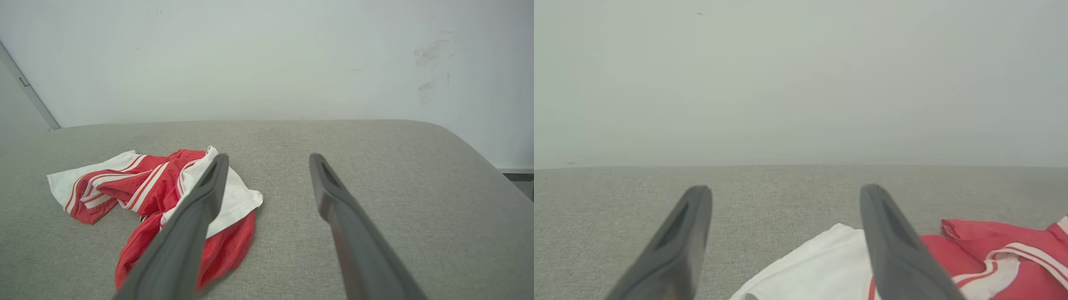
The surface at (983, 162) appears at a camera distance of 722 mm.
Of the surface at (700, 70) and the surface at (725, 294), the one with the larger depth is the surface at (700, 70).
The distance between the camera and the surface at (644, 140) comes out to 651 mm.
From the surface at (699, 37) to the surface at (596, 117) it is 223 mm.
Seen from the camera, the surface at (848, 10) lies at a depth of 587 mm.
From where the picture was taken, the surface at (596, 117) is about 628 mm away.
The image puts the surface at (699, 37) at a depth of 586 mm.
